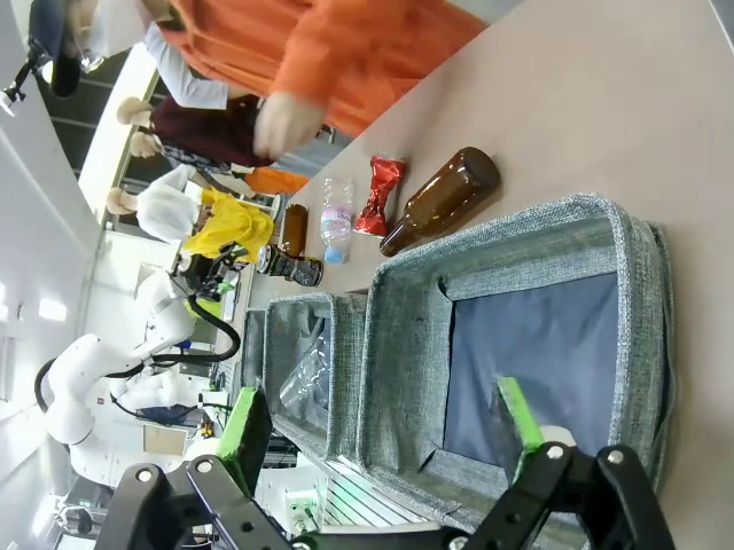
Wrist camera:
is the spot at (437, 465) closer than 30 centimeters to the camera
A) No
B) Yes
A)
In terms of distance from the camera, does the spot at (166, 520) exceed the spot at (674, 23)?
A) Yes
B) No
B)
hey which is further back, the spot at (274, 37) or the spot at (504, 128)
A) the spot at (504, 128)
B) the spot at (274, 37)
B)
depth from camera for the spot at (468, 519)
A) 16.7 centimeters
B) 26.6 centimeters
B)
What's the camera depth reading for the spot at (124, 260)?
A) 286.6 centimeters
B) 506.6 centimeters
B)
